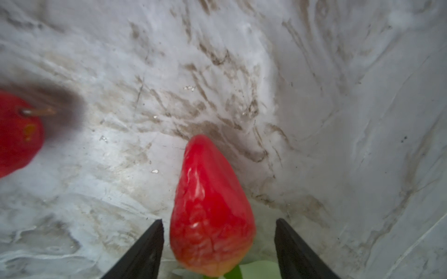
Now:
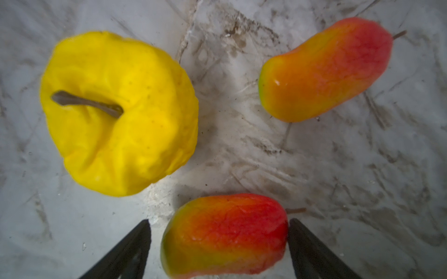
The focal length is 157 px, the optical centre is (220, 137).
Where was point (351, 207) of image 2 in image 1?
[164, 119]
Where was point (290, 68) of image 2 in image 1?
out of view
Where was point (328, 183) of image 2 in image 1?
[129, 85]
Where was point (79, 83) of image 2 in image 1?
out of view
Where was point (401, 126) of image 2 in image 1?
[233, 12]
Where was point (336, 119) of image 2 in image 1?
out of view
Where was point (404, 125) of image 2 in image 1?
[236, 11]
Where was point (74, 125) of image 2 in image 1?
out of view
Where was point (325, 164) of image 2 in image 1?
[122, 57]
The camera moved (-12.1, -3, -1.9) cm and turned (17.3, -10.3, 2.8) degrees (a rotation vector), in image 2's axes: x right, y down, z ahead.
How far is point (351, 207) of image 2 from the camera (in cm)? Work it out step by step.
Match in image 1: (164, 119)
Lens distortion: small
Without the rotation = (164, 119) rotated by (-17.3, 10.3, -2.8) degrees = (194, 169)
Disparity in x = 194 - 351 = -157 px
Pixels from centre = 194 - 220 = -26 px
Depth = (focal length * move right - pixels from centre * move ahead) / disparity = (157 * (-12.1) - (-26) * (-1.9)) / (-157) = (-1899.7 - 49.4) / (-157) = -1949.1 / (-157) = 12.4 cm
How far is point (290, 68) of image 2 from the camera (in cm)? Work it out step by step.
Match in image 1: out of view, so can't triangulate
Depth ≈ 8.2 cm
